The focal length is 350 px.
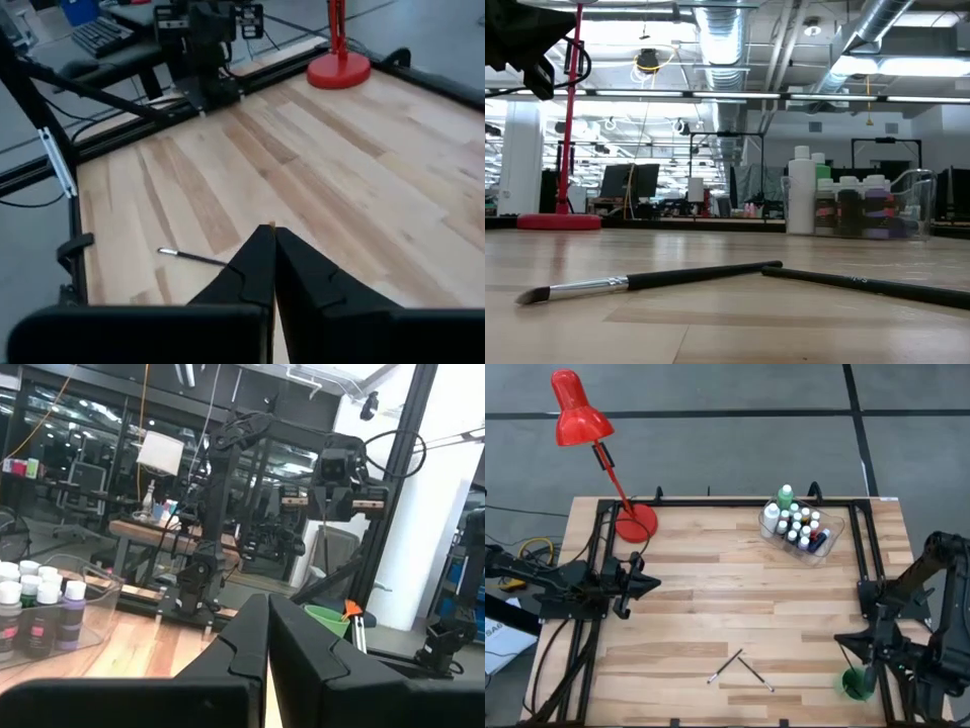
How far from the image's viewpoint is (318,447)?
0.662 metres

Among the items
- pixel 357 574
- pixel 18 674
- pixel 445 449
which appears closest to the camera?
pixel 18 674

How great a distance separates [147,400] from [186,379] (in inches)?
19.44

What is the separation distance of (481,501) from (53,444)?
510.1cm

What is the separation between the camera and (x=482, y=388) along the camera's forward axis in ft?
10.715

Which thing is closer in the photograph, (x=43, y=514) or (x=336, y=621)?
(x=336, y=621)

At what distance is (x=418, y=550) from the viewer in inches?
148.65

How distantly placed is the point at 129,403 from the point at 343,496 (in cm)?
382.7

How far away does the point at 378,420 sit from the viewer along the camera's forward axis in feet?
13.187

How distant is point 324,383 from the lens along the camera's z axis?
3.841 meters

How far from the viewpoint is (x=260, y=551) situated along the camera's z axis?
9.117 ft

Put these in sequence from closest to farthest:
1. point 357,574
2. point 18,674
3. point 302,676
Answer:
point 302,676, point 18,674, point 357,574

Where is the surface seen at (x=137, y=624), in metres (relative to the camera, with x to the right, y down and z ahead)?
(-0.207, 0.155, 0.680)

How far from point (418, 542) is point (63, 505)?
13.075ft

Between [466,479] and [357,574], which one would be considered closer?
[357,574]

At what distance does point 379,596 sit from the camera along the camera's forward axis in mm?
3826

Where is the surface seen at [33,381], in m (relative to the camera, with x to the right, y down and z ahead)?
(-2.277, -1.792, 3.712)

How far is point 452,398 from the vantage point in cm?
343.9

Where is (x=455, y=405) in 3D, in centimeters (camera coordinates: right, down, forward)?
(216.8, -142.2, 347.1)

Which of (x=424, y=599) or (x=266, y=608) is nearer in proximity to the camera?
(x=266, y=608)

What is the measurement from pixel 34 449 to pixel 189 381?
188.4 cm

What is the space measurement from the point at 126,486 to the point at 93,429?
2.373ft

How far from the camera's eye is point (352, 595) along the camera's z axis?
30.59 inches
